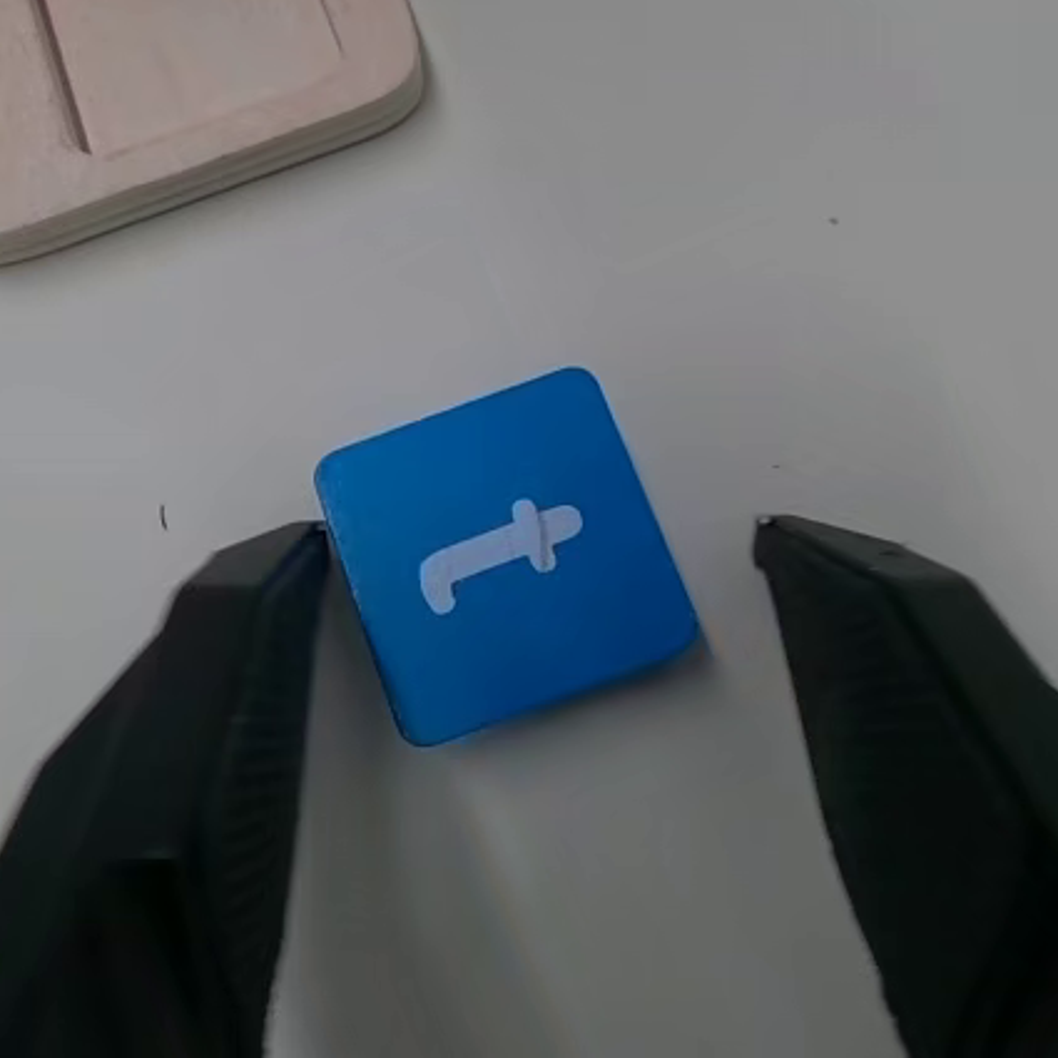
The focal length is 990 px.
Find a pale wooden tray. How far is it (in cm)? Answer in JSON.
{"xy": [93, 85], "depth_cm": 12.4}
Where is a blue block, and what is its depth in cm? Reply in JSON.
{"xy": [514, 573], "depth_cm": 9.6}
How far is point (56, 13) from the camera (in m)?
0.127
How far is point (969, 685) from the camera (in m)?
0.067
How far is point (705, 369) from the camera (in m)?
0.116
